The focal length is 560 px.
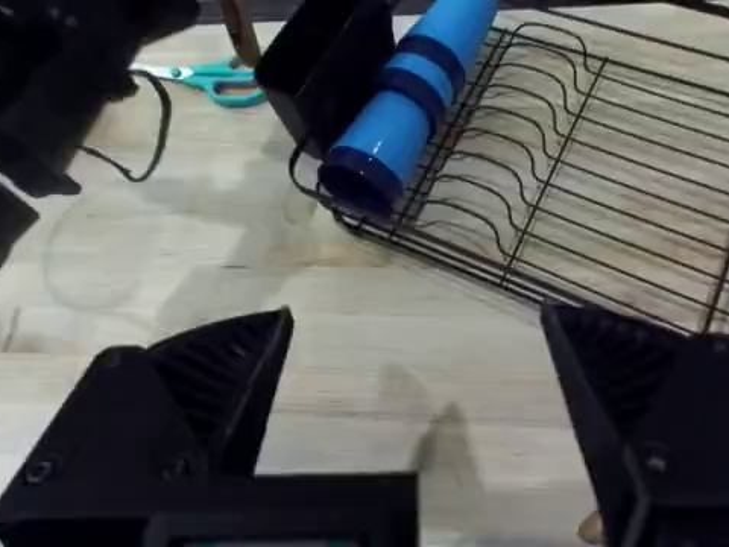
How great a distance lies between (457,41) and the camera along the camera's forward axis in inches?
19.59

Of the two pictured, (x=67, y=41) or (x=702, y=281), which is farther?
(x=702, y=281)

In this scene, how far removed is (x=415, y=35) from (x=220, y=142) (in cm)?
24.0

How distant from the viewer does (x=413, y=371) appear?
47.3cm

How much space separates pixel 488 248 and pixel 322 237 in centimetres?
15.8

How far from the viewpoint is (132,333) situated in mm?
541

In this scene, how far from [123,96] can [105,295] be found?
0.267 m

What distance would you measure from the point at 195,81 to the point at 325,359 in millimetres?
359

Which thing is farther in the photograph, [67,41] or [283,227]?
[283,227]

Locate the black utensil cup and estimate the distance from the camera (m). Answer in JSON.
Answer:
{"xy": [324, 69], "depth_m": 0.460}

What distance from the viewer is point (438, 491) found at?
433mm

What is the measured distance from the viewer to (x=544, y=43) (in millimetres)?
573

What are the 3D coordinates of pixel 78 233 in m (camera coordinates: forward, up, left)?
(0.598, 0.042, 0.293)

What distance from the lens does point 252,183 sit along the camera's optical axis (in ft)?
1.904

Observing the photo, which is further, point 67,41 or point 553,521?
point 553,521

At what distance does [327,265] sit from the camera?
528 millimetres

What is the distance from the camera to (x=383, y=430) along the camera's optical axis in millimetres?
460

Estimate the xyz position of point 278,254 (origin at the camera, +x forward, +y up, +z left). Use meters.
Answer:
(0.543, 0.018, 0.082)
